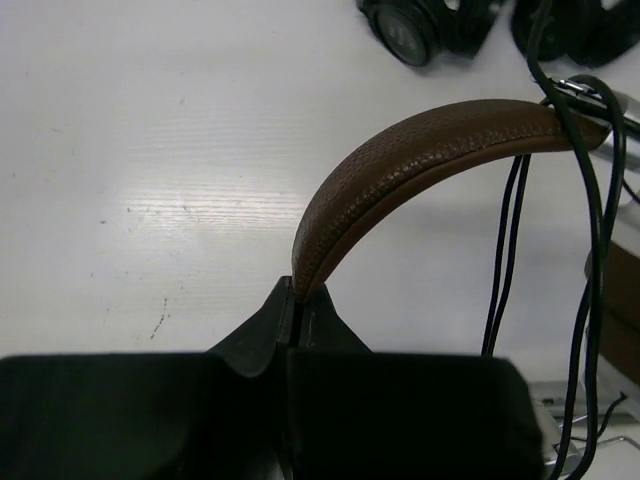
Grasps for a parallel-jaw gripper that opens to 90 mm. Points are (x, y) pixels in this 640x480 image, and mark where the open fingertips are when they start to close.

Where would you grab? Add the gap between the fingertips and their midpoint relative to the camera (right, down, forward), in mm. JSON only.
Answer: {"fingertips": [[475, 241], [536, 240]], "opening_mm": 59, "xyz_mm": [175, -2, 368]}

